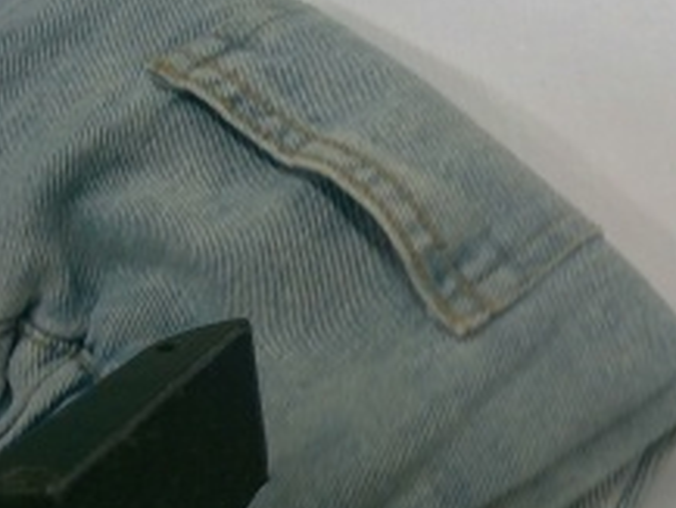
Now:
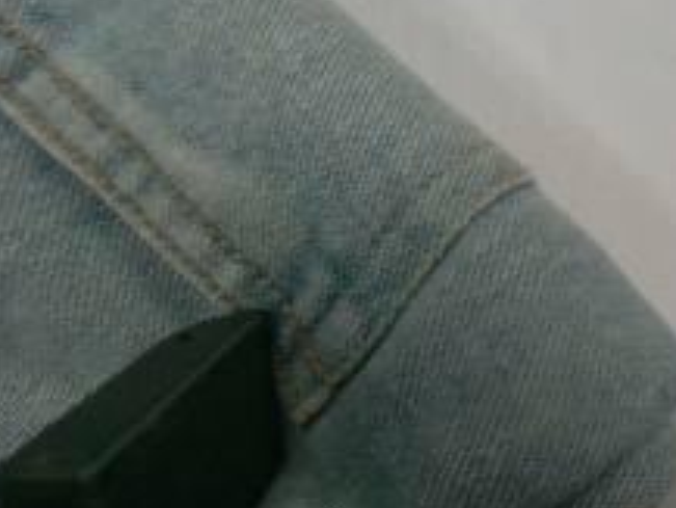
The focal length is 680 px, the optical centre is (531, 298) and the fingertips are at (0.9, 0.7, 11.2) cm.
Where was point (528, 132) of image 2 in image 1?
[597, 205]
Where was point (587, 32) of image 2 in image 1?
[631, 146]
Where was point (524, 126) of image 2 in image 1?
[592, 205]
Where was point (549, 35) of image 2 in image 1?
[606, 147]
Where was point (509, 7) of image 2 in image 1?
[578, 128]
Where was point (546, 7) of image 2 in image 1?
[603, 129]
